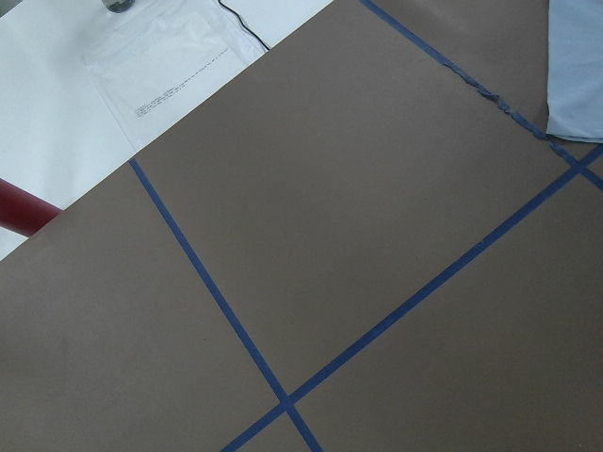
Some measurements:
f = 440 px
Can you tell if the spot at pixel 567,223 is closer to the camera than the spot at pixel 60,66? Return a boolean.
true
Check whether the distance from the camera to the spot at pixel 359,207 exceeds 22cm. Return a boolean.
true
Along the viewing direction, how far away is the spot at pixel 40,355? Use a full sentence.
The estimated depth of the spot at pixel 40,355 from the camera is 54.2cm.
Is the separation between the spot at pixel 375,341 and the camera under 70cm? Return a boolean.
true
